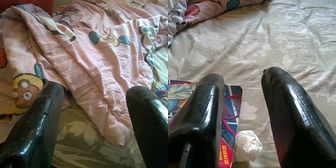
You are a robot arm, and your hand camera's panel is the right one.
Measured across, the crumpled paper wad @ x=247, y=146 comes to 0.041 m.
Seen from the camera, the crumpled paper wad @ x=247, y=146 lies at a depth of 0.226 m.
